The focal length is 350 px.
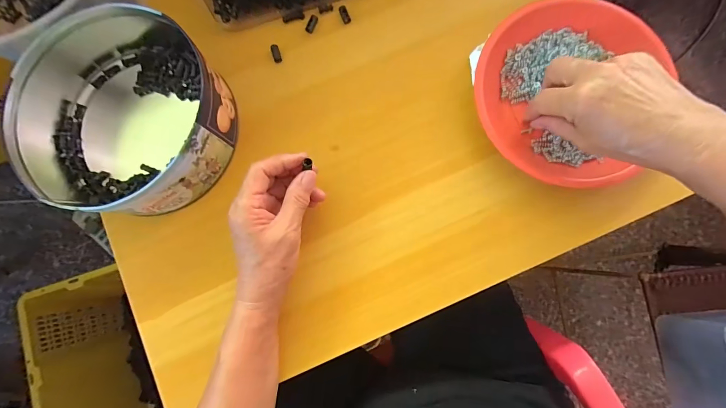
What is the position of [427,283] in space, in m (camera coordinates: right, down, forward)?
(0.065, 0.080, 0.351)

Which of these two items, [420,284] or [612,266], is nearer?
[420,284]

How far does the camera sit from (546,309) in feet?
2.759

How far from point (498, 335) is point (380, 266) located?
227 mm

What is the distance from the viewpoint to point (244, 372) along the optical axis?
0.300m

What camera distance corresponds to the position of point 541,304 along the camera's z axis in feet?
2.772

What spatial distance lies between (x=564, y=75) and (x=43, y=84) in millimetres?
500

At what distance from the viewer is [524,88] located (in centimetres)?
36.3

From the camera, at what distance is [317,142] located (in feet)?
1.235

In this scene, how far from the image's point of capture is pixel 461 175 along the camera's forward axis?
1.195 feet

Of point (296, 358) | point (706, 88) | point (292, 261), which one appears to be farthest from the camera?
point (706, 88)

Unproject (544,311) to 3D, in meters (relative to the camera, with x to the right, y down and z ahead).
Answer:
(0.441, 0.262, 0.840)

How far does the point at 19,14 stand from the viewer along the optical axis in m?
0.406

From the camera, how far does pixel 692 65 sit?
93.4cm

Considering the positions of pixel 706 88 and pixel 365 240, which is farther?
pixel 706 88

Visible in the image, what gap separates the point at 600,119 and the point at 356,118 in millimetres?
227

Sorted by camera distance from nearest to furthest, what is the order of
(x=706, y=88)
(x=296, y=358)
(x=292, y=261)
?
1. (x=292, y=261)
2. (x=296, y=358)
3. (x=706, y=88)

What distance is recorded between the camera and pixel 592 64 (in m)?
0.278

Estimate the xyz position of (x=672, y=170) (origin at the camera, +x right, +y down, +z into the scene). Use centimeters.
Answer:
(22.8, -2.5, 25.4)

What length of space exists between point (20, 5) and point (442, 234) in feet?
1.810

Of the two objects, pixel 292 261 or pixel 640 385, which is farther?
pixel 640 385

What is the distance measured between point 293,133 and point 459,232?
0.205 metres

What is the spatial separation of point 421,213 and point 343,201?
8.2 cm
